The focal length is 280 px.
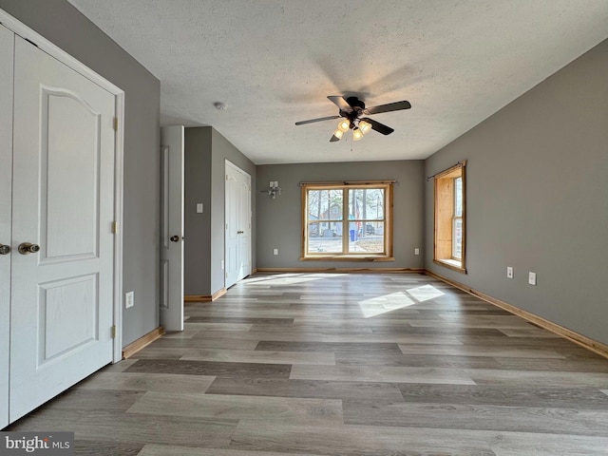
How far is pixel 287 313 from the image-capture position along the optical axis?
312cm

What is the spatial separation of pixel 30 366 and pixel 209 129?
10.3 feet

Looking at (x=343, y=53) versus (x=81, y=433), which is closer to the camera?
(x=81, y=433)

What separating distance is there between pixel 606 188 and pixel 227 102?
11.2 feet

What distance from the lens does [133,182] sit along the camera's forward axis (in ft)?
7.16

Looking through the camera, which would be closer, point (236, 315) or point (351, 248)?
point (236, 315)

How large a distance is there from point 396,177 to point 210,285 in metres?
4.28

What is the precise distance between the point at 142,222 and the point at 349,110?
221 centimetres

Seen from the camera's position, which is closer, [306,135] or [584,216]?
[584,216]

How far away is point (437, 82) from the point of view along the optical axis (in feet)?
8.61

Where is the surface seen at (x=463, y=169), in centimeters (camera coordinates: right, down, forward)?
(242, -89, 422)

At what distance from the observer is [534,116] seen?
2775mm

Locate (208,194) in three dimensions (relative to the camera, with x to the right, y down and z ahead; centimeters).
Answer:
(-129, -46, 375)

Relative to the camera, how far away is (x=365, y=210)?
6086 mm

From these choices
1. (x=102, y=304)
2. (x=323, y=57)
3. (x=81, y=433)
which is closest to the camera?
(x=81, y=433)

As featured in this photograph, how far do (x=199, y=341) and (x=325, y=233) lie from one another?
4.14 metres

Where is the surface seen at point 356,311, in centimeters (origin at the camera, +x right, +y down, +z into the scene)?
(60, 95, 318)

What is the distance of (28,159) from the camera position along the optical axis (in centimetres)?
141

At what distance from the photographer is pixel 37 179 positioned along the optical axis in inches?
57.2

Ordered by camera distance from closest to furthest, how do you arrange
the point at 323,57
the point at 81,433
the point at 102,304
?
1. the point at 81,433
2. the point at 102,304
3. the point at 323,57

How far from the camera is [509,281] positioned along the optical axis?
3.21 m

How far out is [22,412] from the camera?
137cm

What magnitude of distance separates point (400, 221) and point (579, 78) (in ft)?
12.4
